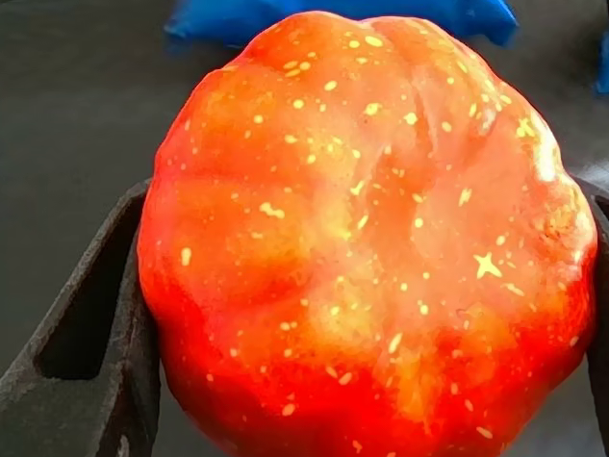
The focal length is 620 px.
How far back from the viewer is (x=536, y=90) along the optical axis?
22.3 centimetres

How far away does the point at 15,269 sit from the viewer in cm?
19.8

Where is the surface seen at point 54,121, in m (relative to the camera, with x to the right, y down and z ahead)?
(-0.090, -0.039, 0.224)

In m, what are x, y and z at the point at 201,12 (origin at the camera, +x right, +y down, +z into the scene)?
(-0.035, -0.073, 0.208)

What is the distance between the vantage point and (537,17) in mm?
239

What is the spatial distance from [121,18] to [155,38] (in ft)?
0.062

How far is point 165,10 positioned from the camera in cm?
24.9

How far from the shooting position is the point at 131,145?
0.714 ft

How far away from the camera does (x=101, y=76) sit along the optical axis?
0.233 metres

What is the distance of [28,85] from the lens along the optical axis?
23.3cm

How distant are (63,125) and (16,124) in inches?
0.68

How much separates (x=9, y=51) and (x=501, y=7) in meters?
0.185

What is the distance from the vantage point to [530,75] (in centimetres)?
22.7

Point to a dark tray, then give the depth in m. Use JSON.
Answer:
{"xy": [17, 153], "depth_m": 0.218}
